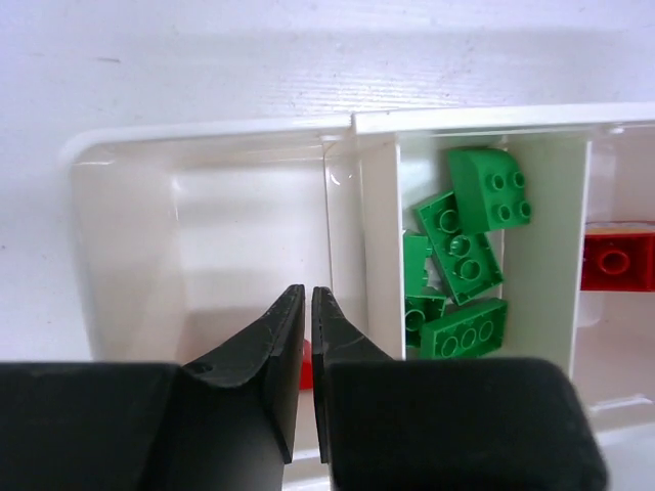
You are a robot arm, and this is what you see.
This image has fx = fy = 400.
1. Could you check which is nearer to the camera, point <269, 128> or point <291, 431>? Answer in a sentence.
Point <291, 431> is closest.
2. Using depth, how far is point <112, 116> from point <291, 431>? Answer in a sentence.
It comes to 182 mm.
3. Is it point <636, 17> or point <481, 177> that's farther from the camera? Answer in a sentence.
I'd go with point <636, 17>.
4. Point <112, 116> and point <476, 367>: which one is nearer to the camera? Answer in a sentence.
Point <476, 367> sits closer.
